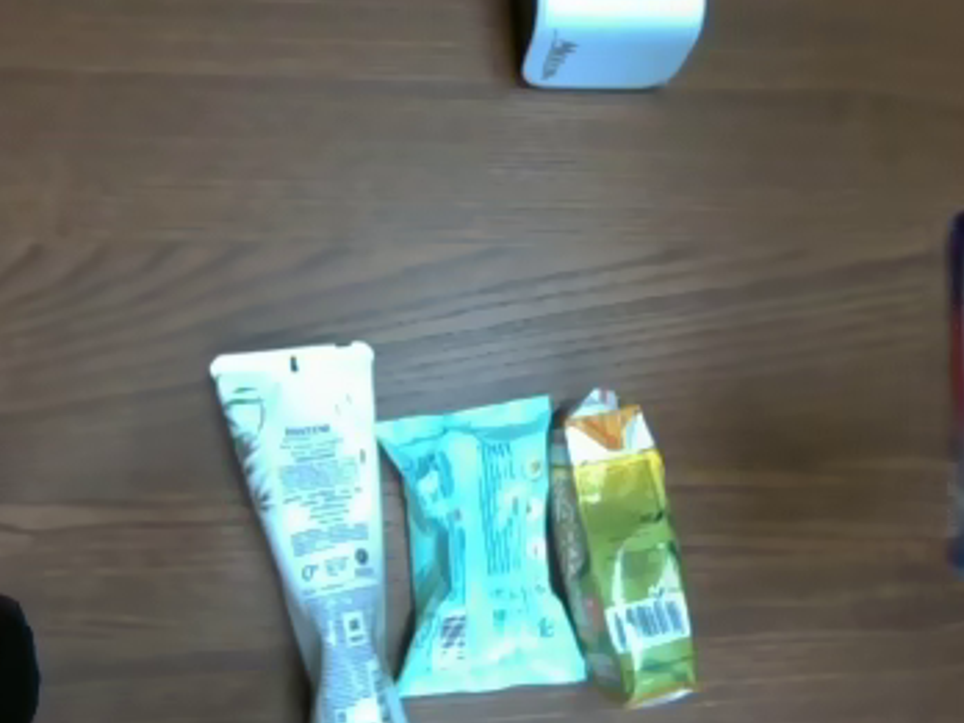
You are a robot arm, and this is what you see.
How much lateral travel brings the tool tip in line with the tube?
The TCP must translate sideways to align with the tube, by 88 mm to the left.
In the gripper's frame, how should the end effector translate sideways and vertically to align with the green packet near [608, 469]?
To line the gripper up with the green packet near [608, 469] in its own frame, it should move 54 mm to the right and 172 mm down.
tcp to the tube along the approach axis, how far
To be level with the tube, the gripper must still advance 288 mm.
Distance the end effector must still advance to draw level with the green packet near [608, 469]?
Along the gripper's pointing direction, the green packet near [608, 469] lies ahead of the fingertips by 279 mm.
